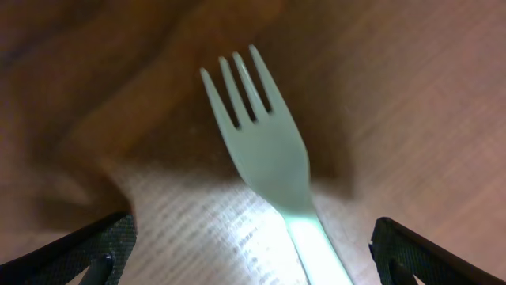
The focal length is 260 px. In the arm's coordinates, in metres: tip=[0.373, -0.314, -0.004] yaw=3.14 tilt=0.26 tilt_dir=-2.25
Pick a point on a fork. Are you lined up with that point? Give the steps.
Fork: pixel (264, 142)
Going straight down, the gripper lands at: (246, 222)
Offset right in the image ≈ 0.006 m
Offset up in the image ≈ 0.033 m
Image right, in the arm's axes = (cos(yaw), sin(yaw)) = (cos(3.14), sin(3.14)) = (-1.000, 0.002)
Image up, in the arm's axes = (-sin(yaw), cos(yaw)) = (-0.002, -1.000)
Move = offset right × image right + offset up × image up = 0.006 × (-1.000, 0.002) + 0.033 × (-0.002, -1.000) = (-0.006, -0.033) m
Target = tip + move = (0.373, -0.314) + (-0.006, -0.033) = (0.367, -0.347) m
Length of the move = √((-0.006)² + (-0.033)²) = 0.034 m
Lined up (within 0.02 m)? 0.034 ≥ 0.02, so no
